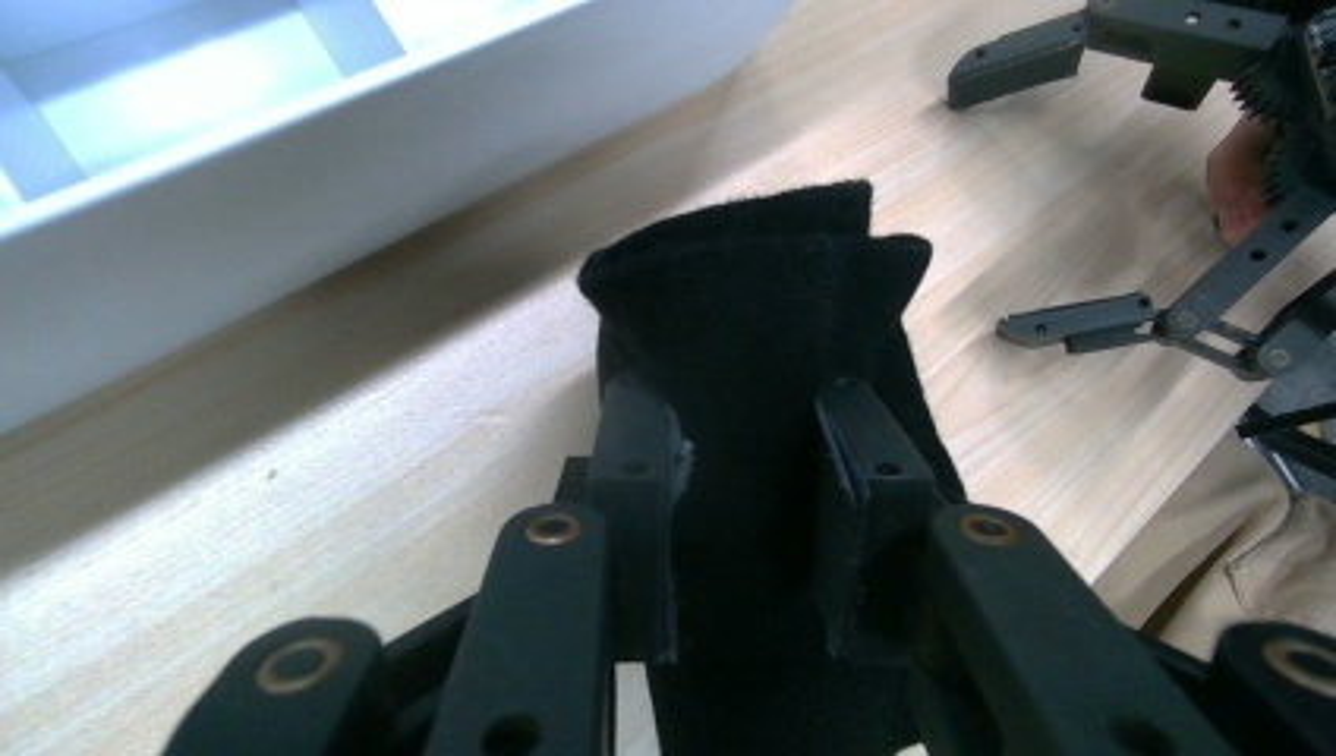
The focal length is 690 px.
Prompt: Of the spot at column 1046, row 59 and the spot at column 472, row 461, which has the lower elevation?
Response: The spot at column 472, row 461

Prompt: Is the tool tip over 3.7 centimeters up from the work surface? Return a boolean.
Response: True

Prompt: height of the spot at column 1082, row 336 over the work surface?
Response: Approximately 2.3 centimeters

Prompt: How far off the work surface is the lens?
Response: Approximately 17.3 centimeters

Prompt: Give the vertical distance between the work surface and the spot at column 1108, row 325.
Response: Approximately 3.0 centimeters

